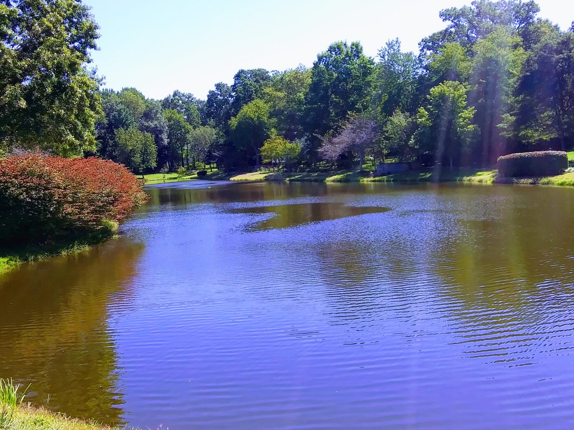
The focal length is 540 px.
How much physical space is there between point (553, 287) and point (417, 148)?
43.5 m

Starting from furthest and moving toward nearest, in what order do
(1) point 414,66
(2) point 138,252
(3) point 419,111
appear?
(1) point 414,66
(3) point 419,111
(2) point 138,252

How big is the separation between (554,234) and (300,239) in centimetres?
900

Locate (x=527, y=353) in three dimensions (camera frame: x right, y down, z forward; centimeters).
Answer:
(368, 212, 831)

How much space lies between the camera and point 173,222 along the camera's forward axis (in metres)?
30.2

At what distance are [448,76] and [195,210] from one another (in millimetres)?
32478

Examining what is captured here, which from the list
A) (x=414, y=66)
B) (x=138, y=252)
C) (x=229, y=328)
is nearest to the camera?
(x=229, y=328)

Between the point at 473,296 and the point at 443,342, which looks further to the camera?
the point at 473,296

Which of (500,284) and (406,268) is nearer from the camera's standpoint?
(500,284)

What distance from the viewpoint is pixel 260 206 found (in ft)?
120

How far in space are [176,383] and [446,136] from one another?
155 ft

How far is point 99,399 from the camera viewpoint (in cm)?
748

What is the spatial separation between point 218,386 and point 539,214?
20.0m

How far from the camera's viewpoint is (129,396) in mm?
7510

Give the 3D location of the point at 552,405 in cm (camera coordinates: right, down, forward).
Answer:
(324, 233, 662)

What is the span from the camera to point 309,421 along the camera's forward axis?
21.2ft

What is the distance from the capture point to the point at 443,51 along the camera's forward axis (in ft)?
185

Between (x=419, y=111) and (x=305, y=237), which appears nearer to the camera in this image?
(x=305, y=237)

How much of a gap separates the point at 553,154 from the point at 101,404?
4099cm

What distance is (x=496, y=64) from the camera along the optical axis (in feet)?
166

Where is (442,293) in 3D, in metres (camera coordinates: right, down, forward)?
(3.46, 1.74, 12.05)

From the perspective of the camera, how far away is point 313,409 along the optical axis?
6.78m

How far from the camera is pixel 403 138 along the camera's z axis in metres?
55.0
